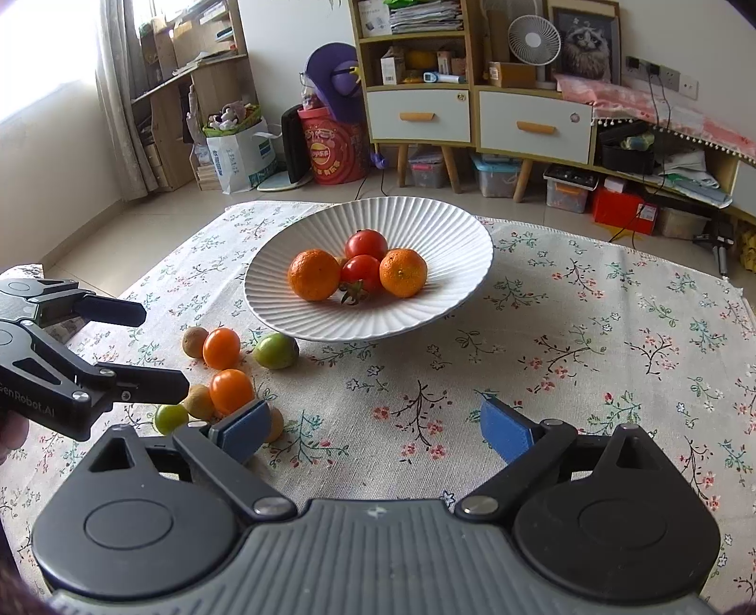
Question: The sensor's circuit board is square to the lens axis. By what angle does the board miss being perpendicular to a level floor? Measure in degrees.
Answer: ~41°

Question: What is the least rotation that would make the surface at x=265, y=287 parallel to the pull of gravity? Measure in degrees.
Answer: ~62°

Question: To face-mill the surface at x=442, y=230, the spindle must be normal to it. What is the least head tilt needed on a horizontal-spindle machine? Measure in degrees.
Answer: ~62°

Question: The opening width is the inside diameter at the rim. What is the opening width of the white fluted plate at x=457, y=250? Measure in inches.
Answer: ~7.6 inches

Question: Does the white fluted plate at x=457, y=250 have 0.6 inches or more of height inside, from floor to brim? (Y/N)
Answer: Y

